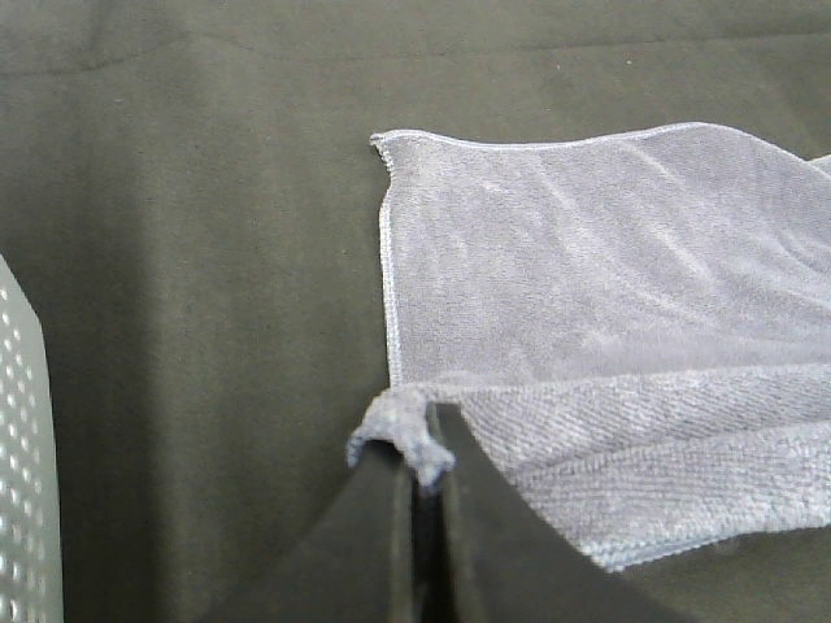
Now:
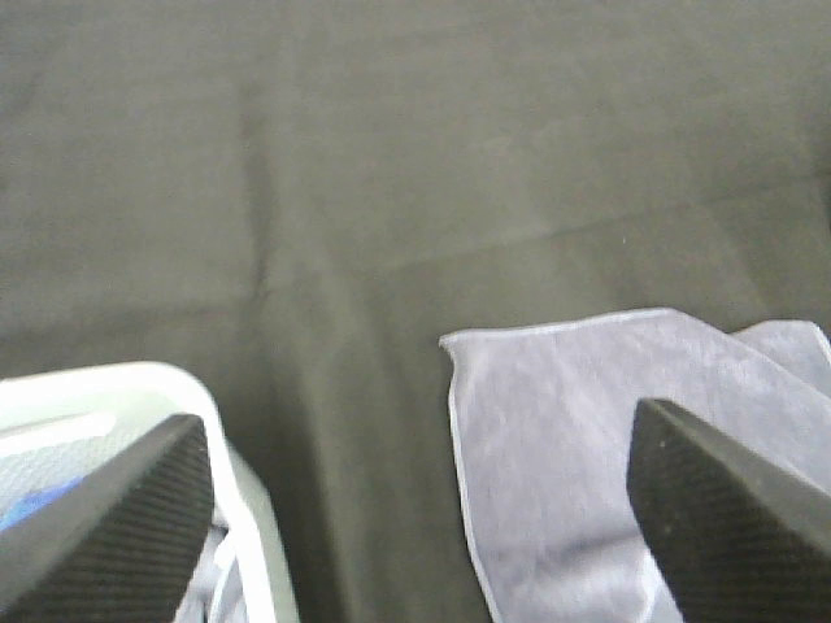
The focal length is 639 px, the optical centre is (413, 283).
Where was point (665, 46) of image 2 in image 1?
out of view
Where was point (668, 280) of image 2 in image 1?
[690, 109]
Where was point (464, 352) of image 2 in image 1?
[407, 156]
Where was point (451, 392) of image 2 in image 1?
[384, 208]
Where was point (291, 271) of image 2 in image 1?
[147, 42]
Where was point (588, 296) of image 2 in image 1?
[585, 116]
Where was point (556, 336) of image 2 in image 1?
[543, 155]
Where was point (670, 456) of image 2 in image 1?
on the gripper
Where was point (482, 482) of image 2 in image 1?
[427, 330]
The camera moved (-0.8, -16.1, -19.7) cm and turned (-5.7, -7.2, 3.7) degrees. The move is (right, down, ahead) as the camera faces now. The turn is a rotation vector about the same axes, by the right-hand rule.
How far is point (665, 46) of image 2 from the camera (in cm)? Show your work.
In image 1: out of view, so can't triangulate
Depth ≈ 70.9 cm
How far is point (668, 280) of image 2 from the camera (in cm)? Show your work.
In image 1: (690, 109)
Lens distortion: small
Without the rotation = (690, 109) rotated by (5.7, 7.2, -3.7) degrees = (788, 2)
Disparity in y = 2 − 280 = -278 px
Pixels from centre = 2 − 283 = -281 px
Depth = (focal length × move down − pixels from centre × move ahead) / disparity = (639 × (-16.1) − (-281) × (-19.7)) / (-278) = (-10287.9 − 5535.7) / (-278) = -15823.6 / (-278) = 56.9 cm
